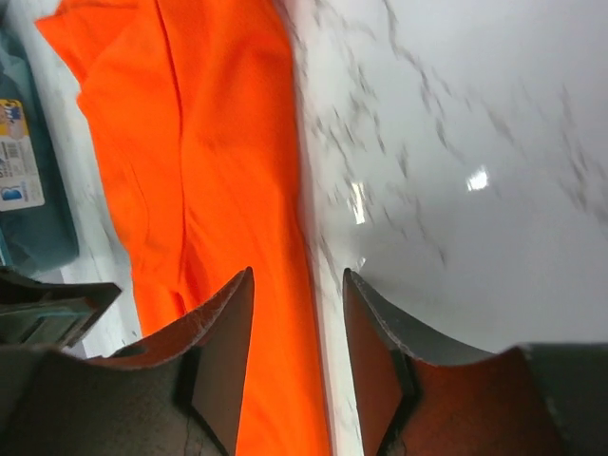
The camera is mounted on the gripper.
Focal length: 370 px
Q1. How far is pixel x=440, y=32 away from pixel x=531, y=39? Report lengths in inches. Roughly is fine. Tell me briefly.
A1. roughly 1 in

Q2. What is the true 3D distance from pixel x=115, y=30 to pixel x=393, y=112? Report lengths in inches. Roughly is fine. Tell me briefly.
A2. 8 in

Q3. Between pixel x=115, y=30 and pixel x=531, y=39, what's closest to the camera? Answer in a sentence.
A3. Pixel x=531, y=39 is closer to the camera.

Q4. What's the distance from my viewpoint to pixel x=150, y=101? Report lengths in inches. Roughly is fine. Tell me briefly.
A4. 9 in.

